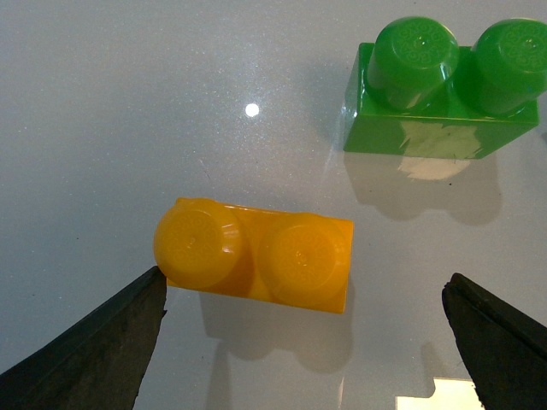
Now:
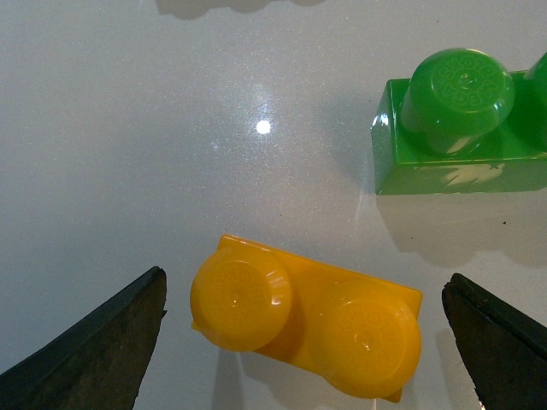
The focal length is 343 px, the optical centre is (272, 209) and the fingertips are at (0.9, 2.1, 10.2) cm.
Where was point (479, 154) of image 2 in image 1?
[429, 112]
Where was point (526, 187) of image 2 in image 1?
[471, 152]
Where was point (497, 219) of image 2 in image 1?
[444, 180]
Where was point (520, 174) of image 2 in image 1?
[463, 136]
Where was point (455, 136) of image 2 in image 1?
[409, 90]
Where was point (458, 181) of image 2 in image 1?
[412, 139]
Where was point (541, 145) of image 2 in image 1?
[480, 110]
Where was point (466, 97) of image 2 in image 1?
[418, 56]
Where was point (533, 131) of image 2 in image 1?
[474, 95]
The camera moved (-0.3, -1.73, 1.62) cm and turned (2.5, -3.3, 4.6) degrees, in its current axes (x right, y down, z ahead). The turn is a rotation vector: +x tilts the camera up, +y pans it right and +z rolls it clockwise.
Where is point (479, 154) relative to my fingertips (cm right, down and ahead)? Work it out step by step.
Same point in image 1: (429, 112)
Lens distortion: small
With the camera's turn undone = (429, 112) rotated by (-2.5, 3.3, -4.6) degrees = (443, 112)
Parallax in y = 112 - 154 = -42 px
Pixels from centre = 112 - 209 = -97 px
Depth = (focal length * move down - pixels from centre * move ahead) / parallax = (343 * (-1.73) - (-97) * 1.62) / (-42) = (-593.39 - (-157.14)) / (-42) = -436.25 / (-42) = 10.4 cm
Right of the camera = (x - centre x) * depth / focal length = (479 - 272) * 10.4 / 343 = 6.3 cm
Down from the camera = (y - centre y) * depth / focal length = (154 - 209) * 10.4 / 343 = -1.7 cm
From the fingertips = (right, down, depth) - fingertips = (6.3, -1.7, 10.4) - (0.9, 2.1, 10.2) = (5.4, -3.8, 0.2) cm
Is that point where the fingertips would close? no
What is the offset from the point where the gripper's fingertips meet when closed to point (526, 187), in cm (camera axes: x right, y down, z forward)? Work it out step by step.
Same point in image 1: (471, 152)
Lens distortion: small
With the camera's turn undone = (471, 152) rotated by (-2.5, 3.3, -4.6) degrees = (492, 149)
Parallax in y = 149 - 187 = -38 px
Pixels from centre = 149 - 209 = -60 px
Depth = (focal length * move down - pixels from centre * move ahead) / parallax = (343 * (-1.73) - (-60) * 1.62) / (-38) = (-593.39 - (-97.2)) / (-38) = -496.19 / (-38) = 13.1 cm
Right of the camera ≈ 9.9 cm
Down from the camera ≈ -0.9 cm
From the fingertips = (right, down, depth) - fingertips = (9.9, -0.9, 13.1) - (0.9, 2.1, 10.2) = (9.0, -3.0, 2.9) cm
Is that point where the fingertips would close? no
